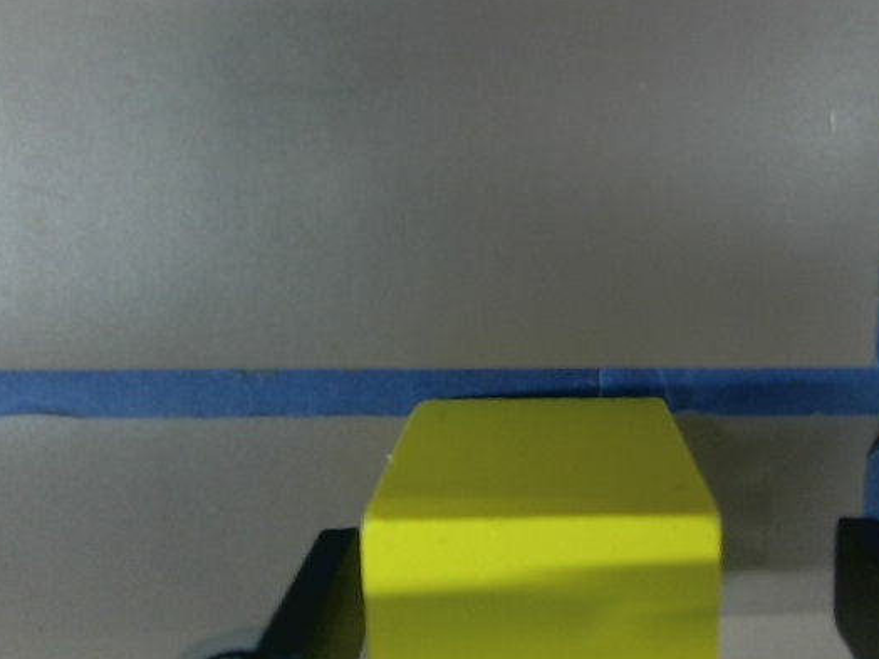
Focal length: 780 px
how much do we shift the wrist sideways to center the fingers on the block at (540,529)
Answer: Left 1.1 centimetres
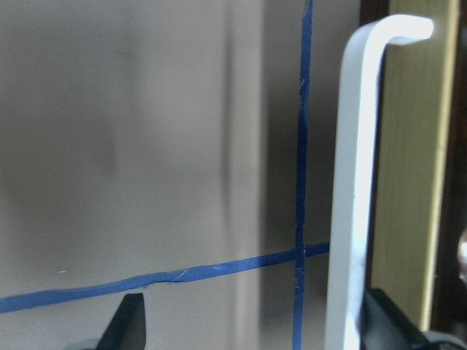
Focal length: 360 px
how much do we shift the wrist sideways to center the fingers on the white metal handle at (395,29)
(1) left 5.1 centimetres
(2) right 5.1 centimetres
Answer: 2
